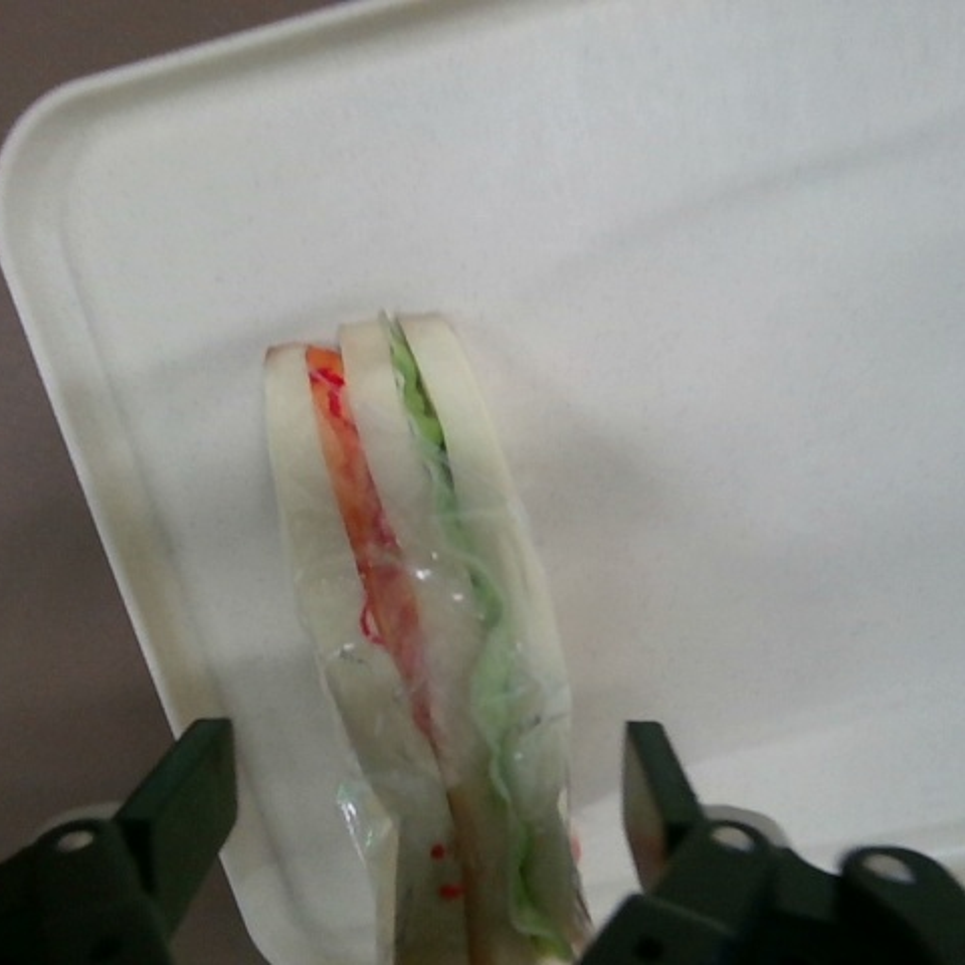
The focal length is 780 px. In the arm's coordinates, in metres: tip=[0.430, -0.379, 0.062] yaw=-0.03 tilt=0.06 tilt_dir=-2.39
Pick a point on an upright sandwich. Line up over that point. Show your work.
Upright sandwich: at (417, 646)
Going straight down, the gripper lands at: (434, 742)
Error right in the picture ≈ -0.001 m
Error up in the picture ≈ 0.026 m
Picture right, in the arm's axes = (cos(yaw), sin(yaw)) = (cos(-0.03), sin(-0.03)) = (1.000, -0.030)
Picture up, in the arm's axes = (-sin(yaw), cos(yaw)) = (0.030, 1.000)
Move = error right × picture right + error up × picture up = -0.001 × (1.000, -0.030) + 0.026 × (0.030, 1.000) = (0.000, 0.026) m
Goal = tip + move = (0.430, -0.379) + (0.000, 0.026) = (0.430, -0.353) m
Distance to move = √(0.000² + 0.026²) = 0.026 m
Lined up to begin with (within 0.02 m)? 0.026 ≥ 0.02, so no
